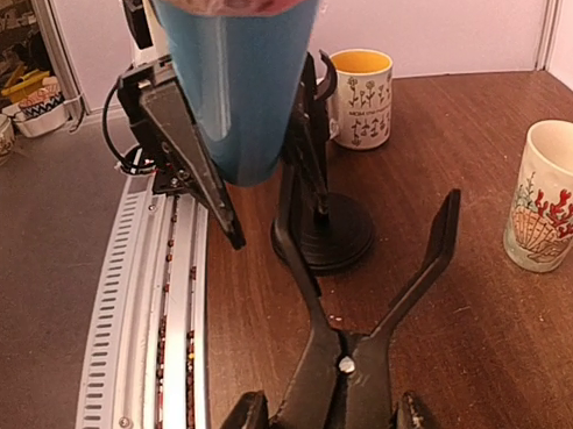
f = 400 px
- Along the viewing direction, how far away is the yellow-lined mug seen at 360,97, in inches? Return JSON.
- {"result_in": 18.7}
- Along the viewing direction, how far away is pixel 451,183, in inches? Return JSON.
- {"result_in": 18.5}
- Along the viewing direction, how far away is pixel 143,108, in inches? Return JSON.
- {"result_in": 6.6}
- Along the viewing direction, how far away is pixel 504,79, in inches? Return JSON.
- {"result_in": 26.5}
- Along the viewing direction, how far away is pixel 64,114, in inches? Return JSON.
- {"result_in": 27.4}
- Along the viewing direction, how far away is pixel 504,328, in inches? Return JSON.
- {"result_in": 12.6}
